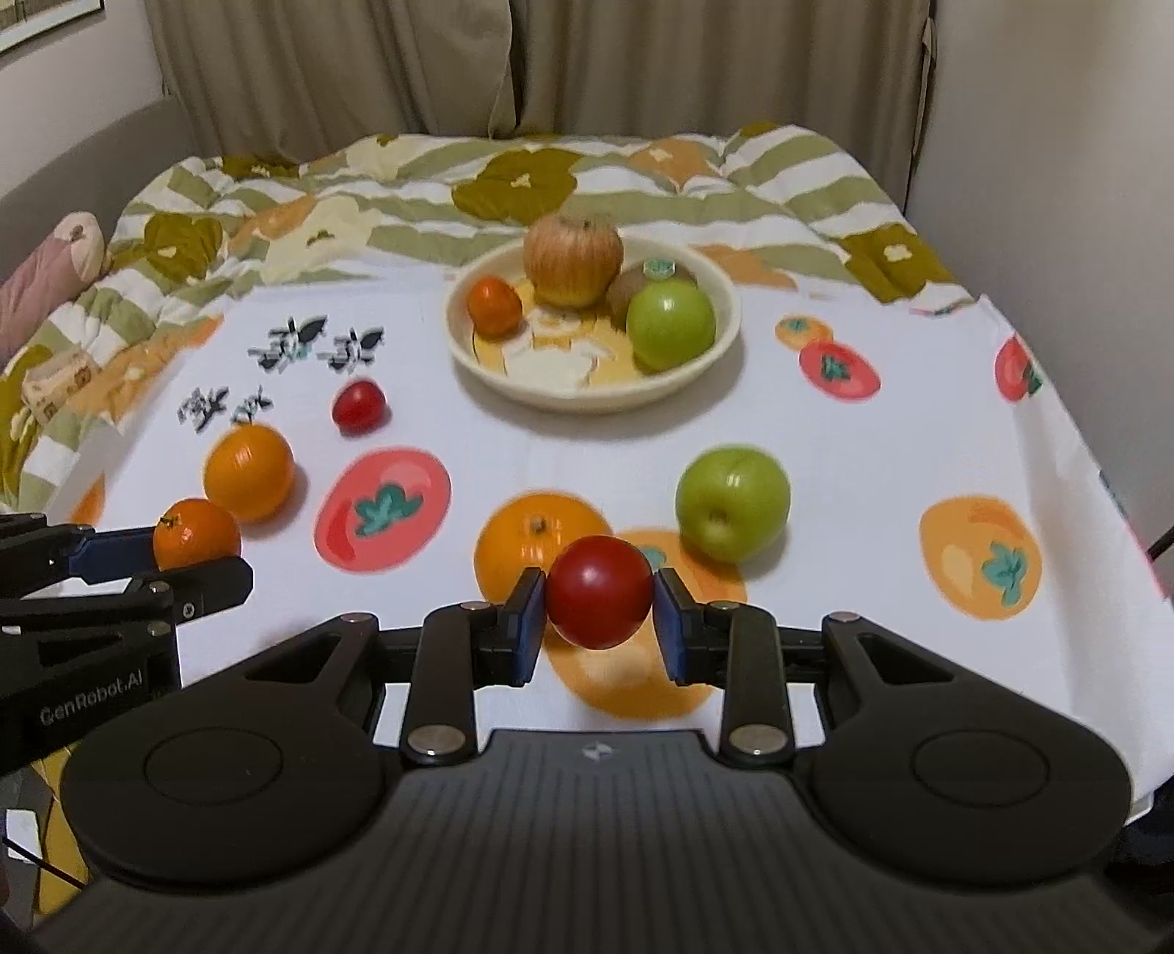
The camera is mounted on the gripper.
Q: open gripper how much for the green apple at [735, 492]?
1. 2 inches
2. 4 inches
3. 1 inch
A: 1
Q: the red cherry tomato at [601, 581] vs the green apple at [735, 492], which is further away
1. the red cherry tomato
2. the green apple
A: 2
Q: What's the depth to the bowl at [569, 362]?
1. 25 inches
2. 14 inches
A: 2
